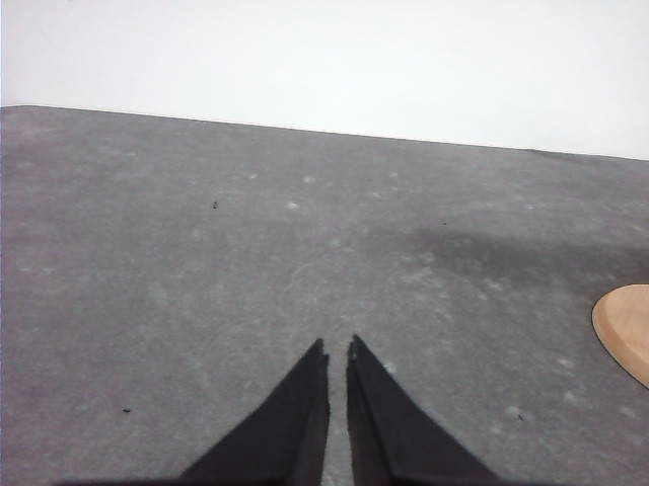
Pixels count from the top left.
Of the pair the spot at 57,173 and the spot at 245,373, the one farther out is the spot at 57,173.
Of the pair the spot at 498,115 and the spot at 370,353, the one farther out is the spot at 498,115.
Of the pair the spot at 23,145 and the spot at 406,290, the one farther out is the spot at 23,145.
The spot at 370,353 and the spot at 350,322 sit about 217 mm from each other.
